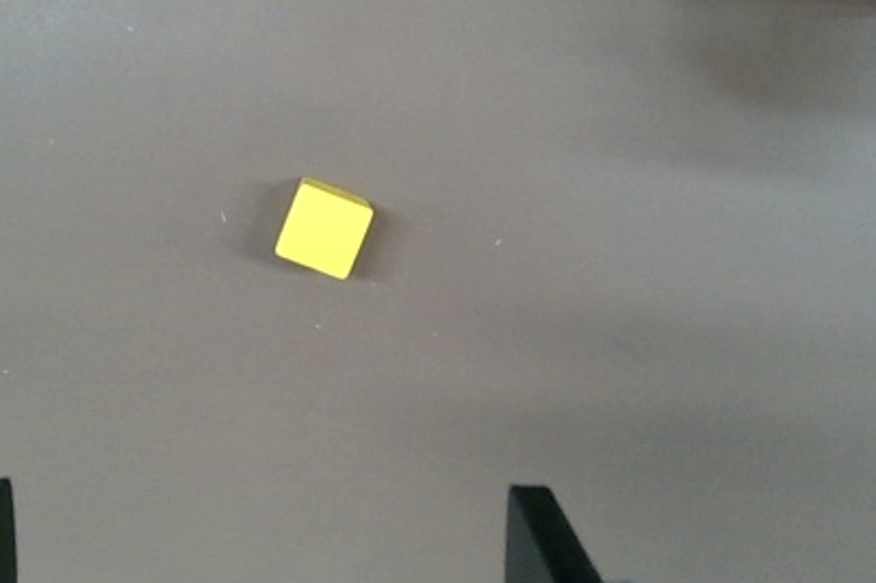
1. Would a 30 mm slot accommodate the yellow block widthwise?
No.
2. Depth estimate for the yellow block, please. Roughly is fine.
About 540 mm.
